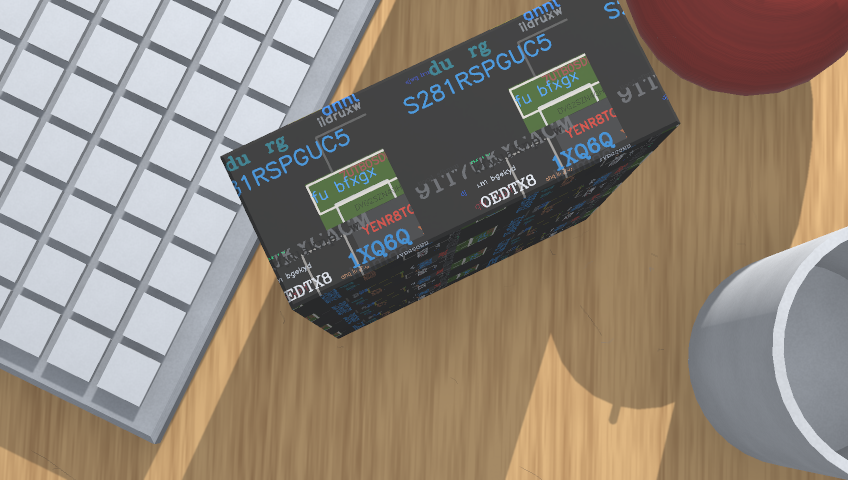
What is the Euclidean distance between the spot at pixel (97, 27) and the box at (452, 162)? Answer in inches. Reply in plain English. ~8.2 inches
Tell me which of the spot at pixel (97, 27) and the box at (452, 162) sits nearer to the lens. Reply in plain English. The closer one is the box at (452, 162).
Which of the two, the spot at pixel (598, 6) or the spot at pixel (228, 335), is further from the camera? Reply in plain English. Probably the spot at pixel (228, 335).
What's the camera's distance to the spot at pixel (83, 315)? Answer in inches. Reply in plain English. It's about 17.6 inches away.
Tell me the distance from the viewpoint to the spot at pixel (269, 194). Answer in inches. Reply in plain English. 11.7 inches.
I need to know: is the spot at pixel (241, 183) over 25 inches from the camera? (yes/no) no
Compute the depth of the spot at pixel (223, 210) in camera coordinates. Answer in inches. Reply in plain English. Roughly 17.8 inches from the viewpoint.
